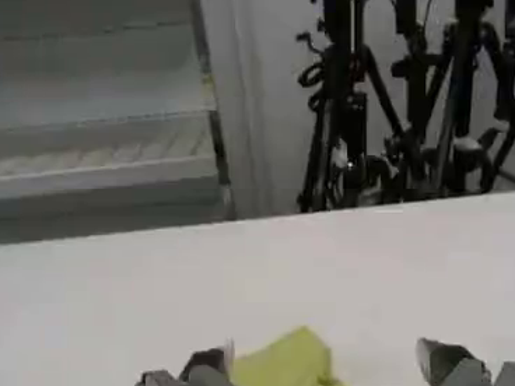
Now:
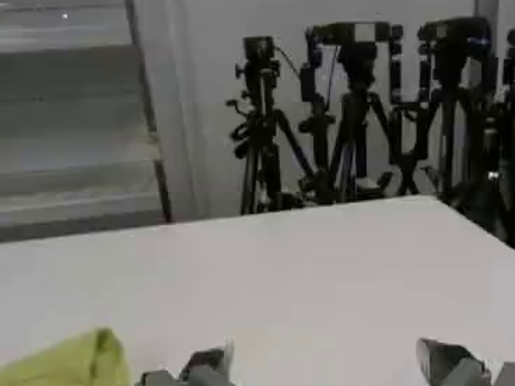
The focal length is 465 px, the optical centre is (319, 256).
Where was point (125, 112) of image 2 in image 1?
[178, 48]
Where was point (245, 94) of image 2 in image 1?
[321, 25]
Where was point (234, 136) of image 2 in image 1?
[302, 80]
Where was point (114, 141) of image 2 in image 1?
[160, 87]
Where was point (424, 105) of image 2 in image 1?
out of view
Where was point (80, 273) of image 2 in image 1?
[101, 314]
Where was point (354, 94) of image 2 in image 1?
[462, 25]
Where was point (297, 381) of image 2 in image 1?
out of view
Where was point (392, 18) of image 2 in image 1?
out of view
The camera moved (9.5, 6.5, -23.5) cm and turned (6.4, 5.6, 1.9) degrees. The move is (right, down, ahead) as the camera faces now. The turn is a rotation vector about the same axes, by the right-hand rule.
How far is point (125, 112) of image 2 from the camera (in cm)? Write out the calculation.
In image 1: (178, 48)
Lens distortion: small
With the camera's turn undone = (178, 48) rotated by (-6.4, -5.6, -1.9) degrees = (128, 107)
Shift in y = 107 − 112 = -5 px, too small to triangulate
Depth ≈ 137.7 cm
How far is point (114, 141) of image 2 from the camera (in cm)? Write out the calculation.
In image 1: (160, 87)
Lens distortion: small
With the camera's turn undone = (160, 87) rotated by (-6.4, -5.6, -1.9) degrees = (109, 144)
Shift in x = 109 − 114 = -5 px, too small to triangulate
Depth ≈ 140.1 cm
